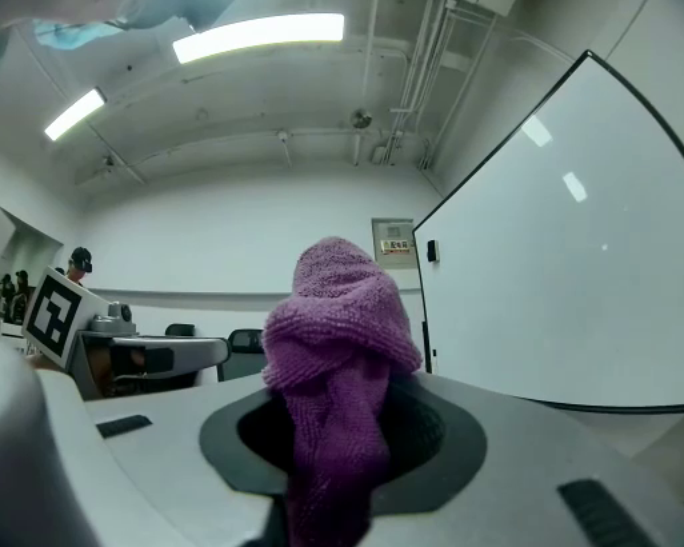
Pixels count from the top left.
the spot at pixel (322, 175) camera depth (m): 2.13
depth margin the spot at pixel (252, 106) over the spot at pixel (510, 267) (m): 1.05
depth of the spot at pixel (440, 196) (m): 2.09
